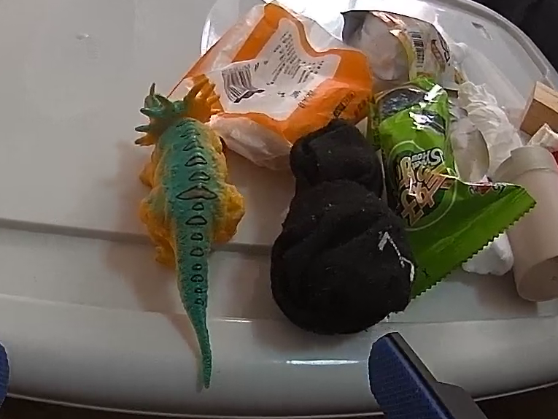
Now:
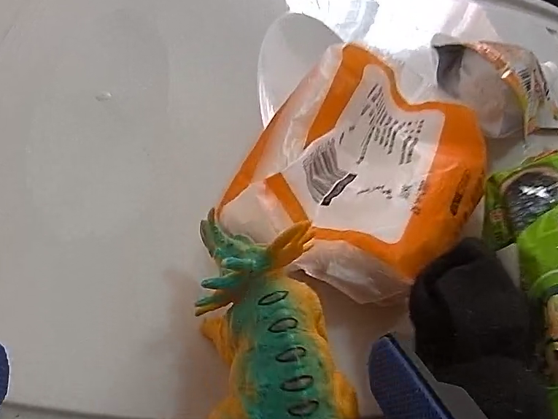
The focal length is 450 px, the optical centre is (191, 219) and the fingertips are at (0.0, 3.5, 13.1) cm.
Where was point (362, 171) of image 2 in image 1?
[269, 89]
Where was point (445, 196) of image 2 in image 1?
[329, 103]
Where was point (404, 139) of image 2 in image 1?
[305, 70]
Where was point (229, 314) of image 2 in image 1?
[157, 145]
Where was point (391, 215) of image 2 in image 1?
[282, 106]
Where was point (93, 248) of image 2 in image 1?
[66, 126]
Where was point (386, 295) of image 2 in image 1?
[274, 155]
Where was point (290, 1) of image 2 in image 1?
out of view
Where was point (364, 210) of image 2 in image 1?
[263, 103]
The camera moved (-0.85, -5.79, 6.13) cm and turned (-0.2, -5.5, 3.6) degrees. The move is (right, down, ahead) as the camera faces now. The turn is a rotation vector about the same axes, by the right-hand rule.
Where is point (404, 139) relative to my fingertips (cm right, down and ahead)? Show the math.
In image 1: (305, 70)
Lens distortion: too large to triangulate
Depth by eye ≈ 17.1 cm
Right of the camera ≈ 8.9 cm
Down from the camera ≈ -3.3 cm
Offset = (right, down, depth) − fingertips = (8.9, -3.3, 17.1) − (0.0, 3.5, 13.1) = (8.9, -6.8, 4.0) cm
Is that point where the fingertips would close? no
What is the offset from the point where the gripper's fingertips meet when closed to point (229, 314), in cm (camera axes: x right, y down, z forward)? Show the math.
In image 1: (157, 145)
Lens distortion: small
With the camera's turn undone = (157, 145) rotated by (0.2, 5.5, -3.6) degrees = (196, 145)
Parallax in y = 145 − 314 = -169 px
Pixels from centre = 145 − 219 = -74 px
Depth = (focal length × move down − pixels from centre × move ahead) ÷ parallax = (450 × (-5.79) − (-74) × 6.13) ÷ (-169) = (-2605.5 − (-453.62)) ÷ (-169) = -2151.88 ÷ (-169) = 12.7 cm
Right of the camera = (x − centre x) × depth ÷ focal length = (229 − 191) × 12.7 ÷ 450 = 1.1 cm
Down from the camera = (y − centre y) × depth ÷ focal length = (314 − 219) × 12.7 ÷ 450 = 2.7 cm
Offset = (right, down, depth) − fingertips = (1.1, 2.7, 12.7) − (0.0, 3.5, 13.1) = (1.1, -0.8, -0.4) cm
Is that point where the fingertips would close? yes
